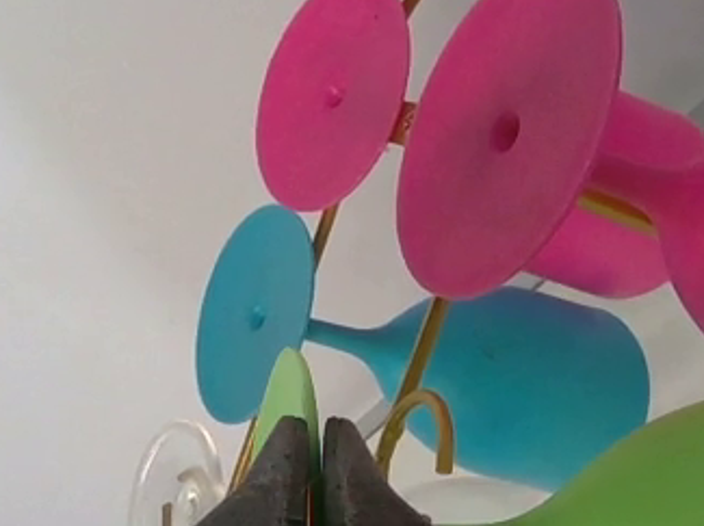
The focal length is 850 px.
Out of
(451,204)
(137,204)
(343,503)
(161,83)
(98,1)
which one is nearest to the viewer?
(343,503)

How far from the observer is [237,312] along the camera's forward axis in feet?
0.96

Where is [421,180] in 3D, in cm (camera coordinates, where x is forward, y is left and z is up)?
(21.3, -1.7, 2.0)

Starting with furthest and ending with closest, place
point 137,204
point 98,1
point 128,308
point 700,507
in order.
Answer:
point 128,308, point 137,204, point 98,1, point 700,507

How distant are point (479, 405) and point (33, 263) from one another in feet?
1.23

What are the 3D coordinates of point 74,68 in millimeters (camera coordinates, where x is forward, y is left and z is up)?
(471, 153, 107)

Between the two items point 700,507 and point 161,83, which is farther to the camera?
point 161,83

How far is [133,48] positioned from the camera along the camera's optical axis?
0.47m

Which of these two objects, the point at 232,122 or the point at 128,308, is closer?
the point at 232,122

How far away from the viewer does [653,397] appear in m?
0.54

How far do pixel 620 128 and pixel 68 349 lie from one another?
1.563ft

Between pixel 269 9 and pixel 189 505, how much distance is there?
0.28 meters

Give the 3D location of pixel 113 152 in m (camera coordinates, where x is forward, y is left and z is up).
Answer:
(0.519, 0.146, 0.067)

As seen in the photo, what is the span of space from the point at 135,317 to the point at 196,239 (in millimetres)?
93

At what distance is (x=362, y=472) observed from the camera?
111 mm

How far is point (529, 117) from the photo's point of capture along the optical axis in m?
0.18

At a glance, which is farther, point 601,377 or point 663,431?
point 601,377

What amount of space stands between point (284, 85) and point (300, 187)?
42 millimetres

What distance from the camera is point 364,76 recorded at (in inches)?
10.14

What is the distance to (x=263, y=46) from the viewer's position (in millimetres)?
488

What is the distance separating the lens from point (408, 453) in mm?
726

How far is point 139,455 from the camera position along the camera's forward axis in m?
0.79

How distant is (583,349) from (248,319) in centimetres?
13.2
